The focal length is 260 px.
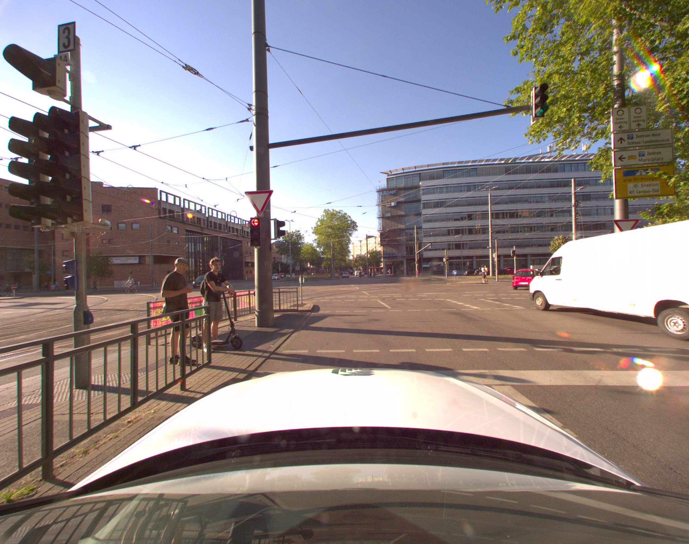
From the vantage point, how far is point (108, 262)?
47125mm

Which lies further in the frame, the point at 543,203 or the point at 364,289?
the point at 543,203

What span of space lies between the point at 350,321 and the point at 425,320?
2329mm

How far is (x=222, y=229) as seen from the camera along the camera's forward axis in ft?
245

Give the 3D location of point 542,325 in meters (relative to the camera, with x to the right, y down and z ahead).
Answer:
(5.23, 1.48, 6.98)

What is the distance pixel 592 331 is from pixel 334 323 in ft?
21.4

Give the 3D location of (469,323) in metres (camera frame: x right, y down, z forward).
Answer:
(3.49, 1.51, 7.46)

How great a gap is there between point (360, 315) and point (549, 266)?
6.99m

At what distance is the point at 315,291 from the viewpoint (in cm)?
2212

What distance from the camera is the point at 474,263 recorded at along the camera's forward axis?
2312 inches

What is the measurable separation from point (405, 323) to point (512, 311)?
182 inches

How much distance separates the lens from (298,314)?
9.48 meters

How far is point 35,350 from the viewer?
20.2 ft

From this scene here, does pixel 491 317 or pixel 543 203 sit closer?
pixel 491 317

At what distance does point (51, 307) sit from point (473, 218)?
6467 centimetres

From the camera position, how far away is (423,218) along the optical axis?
6015 centimetres

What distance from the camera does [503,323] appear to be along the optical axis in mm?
7422

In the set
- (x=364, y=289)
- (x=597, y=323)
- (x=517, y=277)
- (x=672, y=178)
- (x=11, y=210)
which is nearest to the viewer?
(x=597, y=323)

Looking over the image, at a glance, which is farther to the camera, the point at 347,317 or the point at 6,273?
the point at 6,273

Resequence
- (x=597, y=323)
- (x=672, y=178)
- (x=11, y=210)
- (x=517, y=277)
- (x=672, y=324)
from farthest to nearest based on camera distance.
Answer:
(x=11, y=210) > (x=517, y=277) > (x=672, y=178) > (x=597, y=323) > (x=672, y=324)

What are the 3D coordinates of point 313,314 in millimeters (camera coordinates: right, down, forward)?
(-1360, 1617, 9650)

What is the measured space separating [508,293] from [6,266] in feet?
284

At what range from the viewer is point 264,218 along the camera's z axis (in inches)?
295
